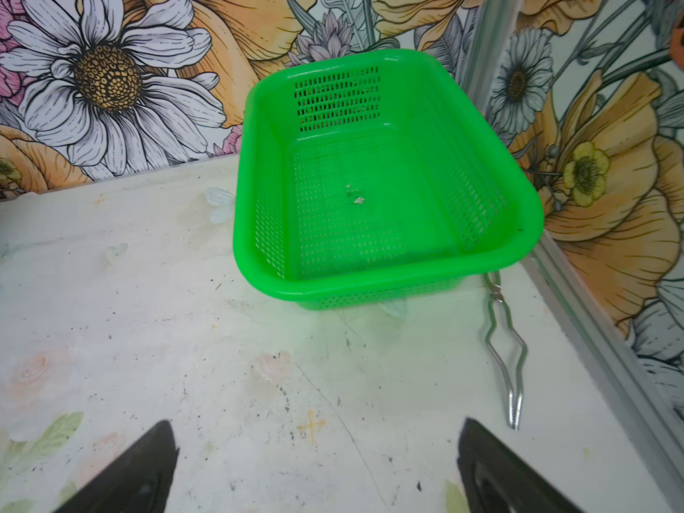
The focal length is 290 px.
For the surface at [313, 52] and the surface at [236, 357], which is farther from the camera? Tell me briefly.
It's the surface at [313, 52].
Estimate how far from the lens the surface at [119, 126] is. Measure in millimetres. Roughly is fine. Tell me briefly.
Roughly 463 mm.
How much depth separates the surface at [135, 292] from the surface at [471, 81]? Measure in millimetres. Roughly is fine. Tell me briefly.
Approximately 162 mm.
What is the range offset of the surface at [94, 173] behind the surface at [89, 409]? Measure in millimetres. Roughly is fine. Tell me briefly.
by 247 mm
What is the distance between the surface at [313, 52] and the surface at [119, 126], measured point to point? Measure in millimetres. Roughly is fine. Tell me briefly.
It's about 342 mm.
